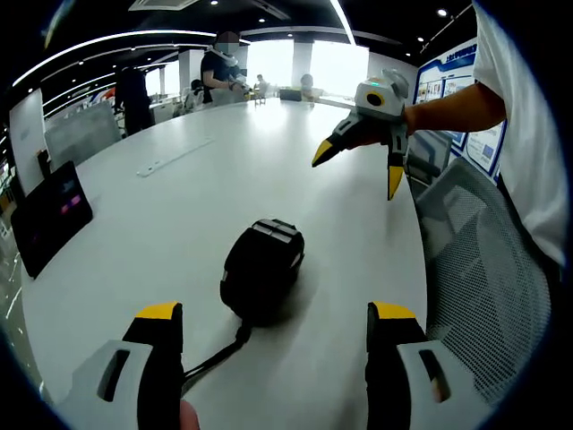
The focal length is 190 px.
How far is the tape measure located at [261, 270] from me, looking through this camera?

0.124 m from the camera.

The surface at [225, 94] vs the surface at [416, 112]: is the first one farther from the camera?

yep

The surface at [183, 254] is less than 0.12 m from camera, true?

nope

